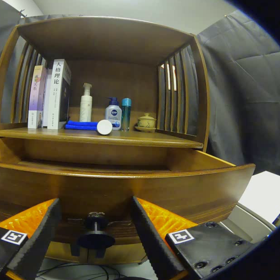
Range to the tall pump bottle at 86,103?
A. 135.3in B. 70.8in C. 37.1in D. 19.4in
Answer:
D.
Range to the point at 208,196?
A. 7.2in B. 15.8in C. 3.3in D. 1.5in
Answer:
A.
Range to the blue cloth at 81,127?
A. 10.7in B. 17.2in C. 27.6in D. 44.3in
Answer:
B.
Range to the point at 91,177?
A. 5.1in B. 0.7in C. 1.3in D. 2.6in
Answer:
A.
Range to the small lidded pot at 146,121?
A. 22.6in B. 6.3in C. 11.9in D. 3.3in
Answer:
A.
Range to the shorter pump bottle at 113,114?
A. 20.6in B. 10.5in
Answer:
A.
